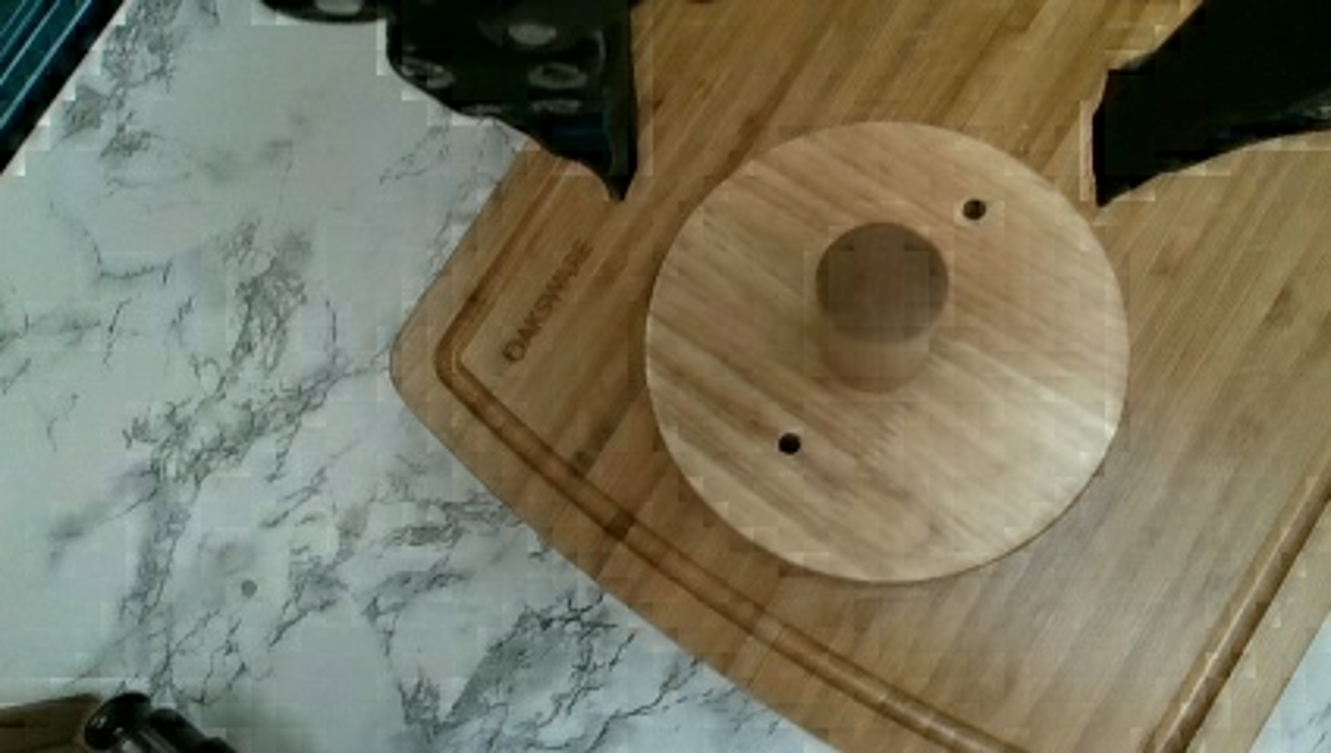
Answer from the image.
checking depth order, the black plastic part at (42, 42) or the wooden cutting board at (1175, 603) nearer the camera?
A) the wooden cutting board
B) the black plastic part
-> A
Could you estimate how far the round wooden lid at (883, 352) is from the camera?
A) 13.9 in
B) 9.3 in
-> B
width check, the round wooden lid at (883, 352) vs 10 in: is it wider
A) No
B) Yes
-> A
